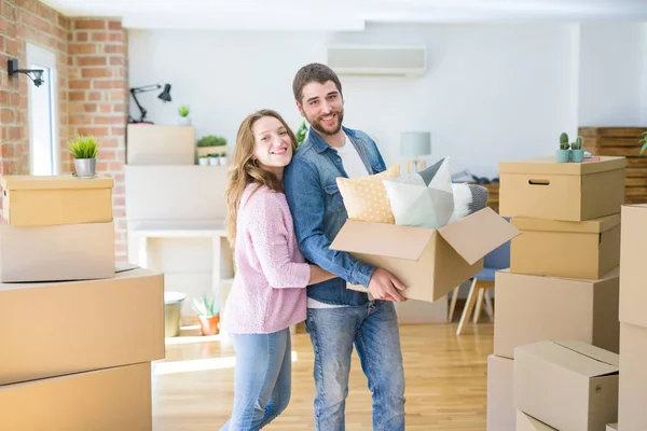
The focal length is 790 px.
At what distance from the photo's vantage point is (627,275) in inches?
83.2

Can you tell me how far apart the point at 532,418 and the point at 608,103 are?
4099mm

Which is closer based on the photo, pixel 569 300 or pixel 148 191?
pixel 569 300

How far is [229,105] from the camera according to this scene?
6039 mm

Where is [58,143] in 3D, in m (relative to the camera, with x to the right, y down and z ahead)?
(-1.84, -0.50, 5.46)

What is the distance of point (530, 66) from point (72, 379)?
4.54 meters

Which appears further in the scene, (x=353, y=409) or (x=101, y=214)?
(x=353, y=409)

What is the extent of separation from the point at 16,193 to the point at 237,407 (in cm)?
107

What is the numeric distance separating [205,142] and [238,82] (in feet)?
1.84

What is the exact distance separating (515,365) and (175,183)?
363 centimetres

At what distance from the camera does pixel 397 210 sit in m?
2.15

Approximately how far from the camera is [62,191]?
2.73 m

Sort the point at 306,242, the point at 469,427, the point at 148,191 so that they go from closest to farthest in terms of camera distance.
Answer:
the point at 306,242, the point at 469,427, the point at 148,191

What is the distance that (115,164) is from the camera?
5766mm

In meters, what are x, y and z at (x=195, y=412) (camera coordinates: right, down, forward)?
(-0.61, 0.94, 3.75)

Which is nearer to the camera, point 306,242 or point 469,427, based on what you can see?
point 306,242

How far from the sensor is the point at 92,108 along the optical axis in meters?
5.71

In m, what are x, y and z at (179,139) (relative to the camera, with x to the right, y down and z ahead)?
(-1.06, -0.56, 5.80)

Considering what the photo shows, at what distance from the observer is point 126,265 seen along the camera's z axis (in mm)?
3141

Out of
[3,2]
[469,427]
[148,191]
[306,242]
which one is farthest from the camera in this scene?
[148,191]

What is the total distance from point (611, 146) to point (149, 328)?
13.8 ft

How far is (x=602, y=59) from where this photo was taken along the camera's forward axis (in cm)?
602

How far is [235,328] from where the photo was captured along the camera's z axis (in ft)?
7.60
